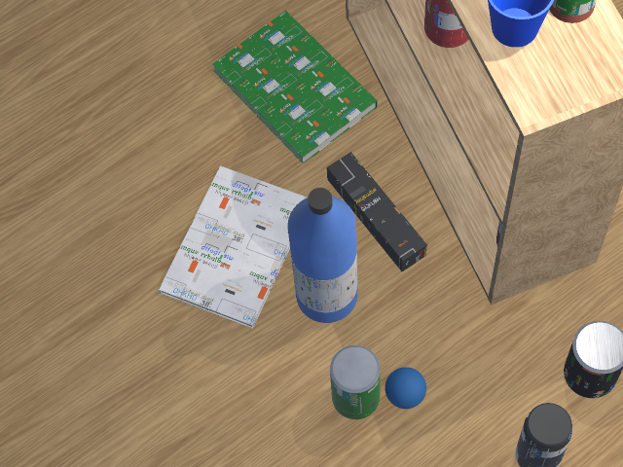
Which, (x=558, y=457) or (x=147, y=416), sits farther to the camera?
(x=147, y=416)

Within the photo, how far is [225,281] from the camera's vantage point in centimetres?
210.0

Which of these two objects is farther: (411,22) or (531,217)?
(411,22)

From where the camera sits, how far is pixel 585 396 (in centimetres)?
201.5

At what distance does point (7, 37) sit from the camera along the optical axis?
2.301 m

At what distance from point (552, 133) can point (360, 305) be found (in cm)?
52.6

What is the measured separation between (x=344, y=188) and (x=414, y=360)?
27.0 cm

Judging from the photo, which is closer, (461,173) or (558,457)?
(558,457)

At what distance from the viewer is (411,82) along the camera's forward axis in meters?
2.229

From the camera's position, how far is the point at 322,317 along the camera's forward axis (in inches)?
81.28

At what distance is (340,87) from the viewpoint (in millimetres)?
2218

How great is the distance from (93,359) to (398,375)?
43.1 cm

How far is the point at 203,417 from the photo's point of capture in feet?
6.663

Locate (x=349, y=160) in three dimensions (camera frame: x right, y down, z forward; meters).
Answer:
(0.056, -0.107, 2.143)

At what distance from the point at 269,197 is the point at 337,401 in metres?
0.342

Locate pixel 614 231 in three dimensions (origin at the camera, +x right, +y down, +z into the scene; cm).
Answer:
(43.6, -0.4, 212.5)

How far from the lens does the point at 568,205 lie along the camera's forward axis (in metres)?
1.868
